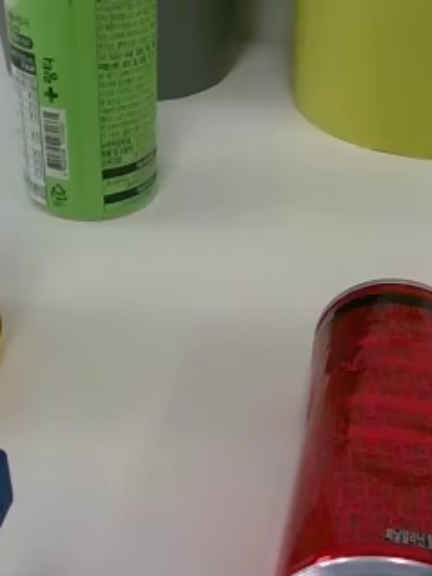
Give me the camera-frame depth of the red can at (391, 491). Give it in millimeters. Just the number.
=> 156
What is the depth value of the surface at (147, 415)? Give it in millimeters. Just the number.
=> 242
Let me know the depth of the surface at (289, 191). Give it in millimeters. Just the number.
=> 371
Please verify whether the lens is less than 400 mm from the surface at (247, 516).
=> yes
